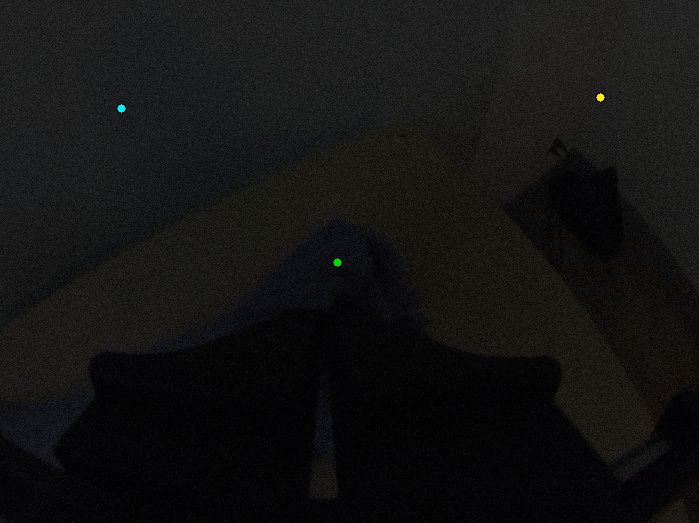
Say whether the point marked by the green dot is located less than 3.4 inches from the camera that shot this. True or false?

False

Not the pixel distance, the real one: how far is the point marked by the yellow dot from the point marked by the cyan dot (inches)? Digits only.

61.8

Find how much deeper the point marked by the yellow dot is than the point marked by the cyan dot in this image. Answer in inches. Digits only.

30.4

